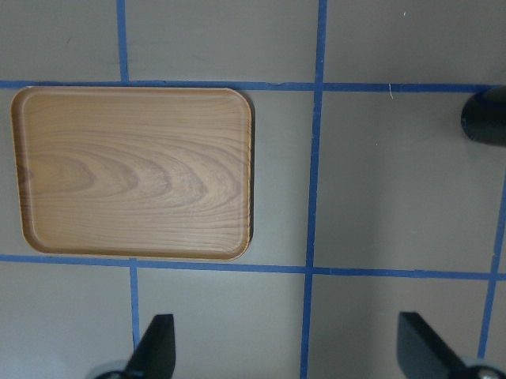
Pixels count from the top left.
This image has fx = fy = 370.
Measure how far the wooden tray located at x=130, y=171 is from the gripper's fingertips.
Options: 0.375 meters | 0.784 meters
0.375 meters
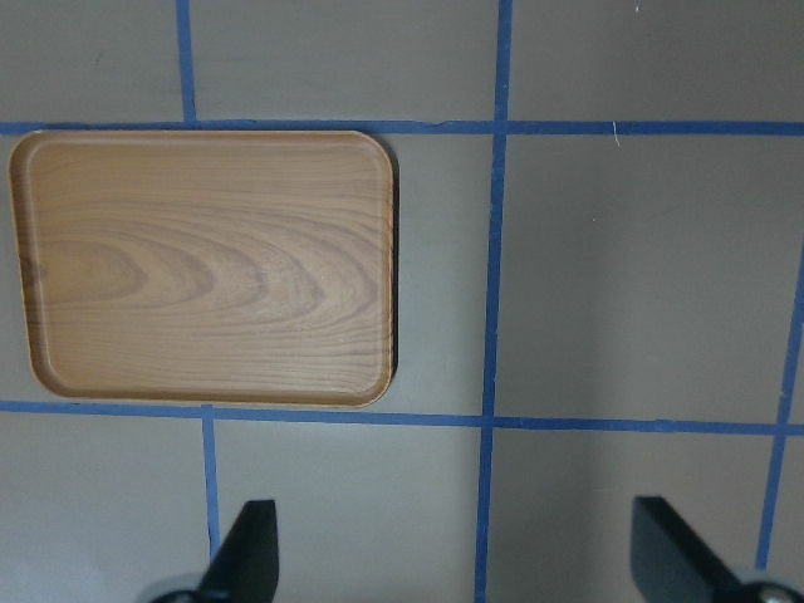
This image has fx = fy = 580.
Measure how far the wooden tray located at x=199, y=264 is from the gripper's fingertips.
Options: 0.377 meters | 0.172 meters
0.377 meters
